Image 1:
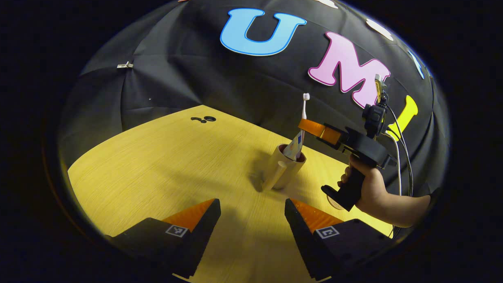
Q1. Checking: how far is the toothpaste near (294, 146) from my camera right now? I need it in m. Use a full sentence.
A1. The image puts the toothpaste near (294, 146) at a depth of 0.244 m.

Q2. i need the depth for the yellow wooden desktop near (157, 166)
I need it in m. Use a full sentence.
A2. The image puts the yellow wooden desktop near (157, 166) at a depth of 0.227 m.

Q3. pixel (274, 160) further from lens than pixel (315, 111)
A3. No

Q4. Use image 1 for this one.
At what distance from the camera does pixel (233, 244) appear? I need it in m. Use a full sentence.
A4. The estimated depth of pixel (233, 244) from the camera is 0.143 m.

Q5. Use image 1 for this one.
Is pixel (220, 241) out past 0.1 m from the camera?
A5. Yes

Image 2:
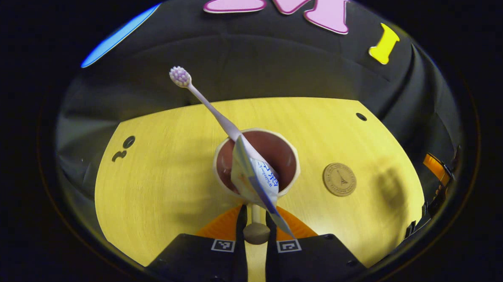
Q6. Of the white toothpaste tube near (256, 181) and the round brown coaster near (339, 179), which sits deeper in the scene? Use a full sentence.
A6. Ranking the white toothpaste tube near (256, 181) and the round brown coaster near (339, 179) by depth, the farther comes out as the round brown coaster.

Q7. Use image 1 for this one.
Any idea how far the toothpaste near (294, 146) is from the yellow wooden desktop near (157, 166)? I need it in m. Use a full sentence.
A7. The direct distance between the toothpaste near (294, 146) and the yellow wooden desktop near (157, 166) works out to 0.296 m.

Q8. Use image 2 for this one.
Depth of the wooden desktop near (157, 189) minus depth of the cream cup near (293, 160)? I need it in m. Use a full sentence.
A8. The depth of the wooden desktop near (157, 189) exceeds that of the cream cup near (293, 160) by 0.096 m.

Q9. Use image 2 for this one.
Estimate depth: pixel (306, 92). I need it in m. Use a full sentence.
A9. The range from the camera to pixel (306, 92) is 0.406 m.

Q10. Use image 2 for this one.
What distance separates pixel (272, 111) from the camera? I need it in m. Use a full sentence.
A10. The distance from the camera to pixel (272, 111) comes out to 0.386 m.

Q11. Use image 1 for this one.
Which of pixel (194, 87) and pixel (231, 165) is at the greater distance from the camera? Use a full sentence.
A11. Measured from the camera, the farther of pixel (194, 87) and pixel (231, 165) is pixel (194, 87).

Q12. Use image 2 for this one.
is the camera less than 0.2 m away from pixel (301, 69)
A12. No

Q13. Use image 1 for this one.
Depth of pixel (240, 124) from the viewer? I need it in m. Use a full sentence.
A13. The camera sees pixel (240, 124) at a depth of 0.562 m.

